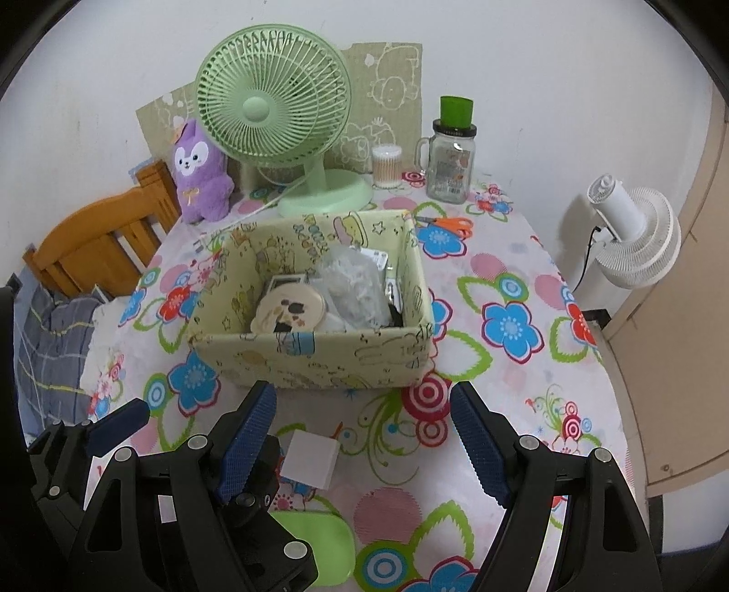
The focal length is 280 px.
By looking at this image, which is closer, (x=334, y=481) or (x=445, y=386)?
(x=334, y=481)

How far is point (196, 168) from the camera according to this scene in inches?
16.03

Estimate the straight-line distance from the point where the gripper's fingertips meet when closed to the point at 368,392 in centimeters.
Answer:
14.2

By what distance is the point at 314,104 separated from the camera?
255mm

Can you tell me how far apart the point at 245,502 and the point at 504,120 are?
2.234 feet

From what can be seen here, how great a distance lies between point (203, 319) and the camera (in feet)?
0.711

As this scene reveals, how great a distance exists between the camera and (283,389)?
0.272 meters

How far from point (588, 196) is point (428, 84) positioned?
0.435m

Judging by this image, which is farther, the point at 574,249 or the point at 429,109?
the point at 574,249

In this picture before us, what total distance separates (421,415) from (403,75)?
547mm

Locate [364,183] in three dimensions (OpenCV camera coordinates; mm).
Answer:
(4, -234, 476)

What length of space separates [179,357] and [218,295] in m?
0.135

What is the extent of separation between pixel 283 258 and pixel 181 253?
273mm

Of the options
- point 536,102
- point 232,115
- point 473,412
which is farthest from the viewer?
point 536,102

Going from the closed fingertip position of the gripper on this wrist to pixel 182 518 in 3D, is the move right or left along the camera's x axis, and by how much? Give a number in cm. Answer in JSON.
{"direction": "left", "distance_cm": 4.4}

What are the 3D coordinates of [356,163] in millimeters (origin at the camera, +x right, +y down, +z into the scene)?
(-13, -311, 529)

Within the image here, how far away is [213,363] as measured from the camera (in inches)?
8.79

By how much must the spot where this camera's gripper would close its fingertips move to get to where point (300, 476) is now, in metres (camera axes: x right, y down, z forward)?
(-0.052, 0.098, 0.069)

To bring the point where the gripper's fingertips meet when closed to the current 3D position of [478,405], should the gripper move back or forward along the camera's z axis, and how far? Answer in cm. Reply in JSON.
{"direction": "back", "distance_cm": 3.7}

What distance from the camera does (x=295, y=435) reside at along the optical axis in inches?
8.72

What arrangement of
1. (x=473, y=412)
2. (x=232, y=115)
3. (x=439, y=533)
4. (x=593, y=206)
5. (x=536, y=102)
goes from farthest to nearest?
(x=593, y=206) > (x=536, y=102) > (x=232, y=115) > (x=439, y=533) > (x=473, y=412)

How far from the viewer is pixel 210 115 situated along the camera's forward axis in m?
0.256

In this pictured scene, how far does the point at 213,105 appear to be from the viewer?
0.240 meters

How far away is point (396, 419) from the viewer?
0.808ft

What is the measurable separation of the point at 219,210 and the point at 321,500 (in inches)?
20.24

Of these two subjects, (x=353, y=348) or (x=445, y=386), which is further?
(x=445, y=386)

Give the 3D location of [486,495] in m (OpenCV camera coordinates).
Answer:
(0.110, 0.163, 0.192)
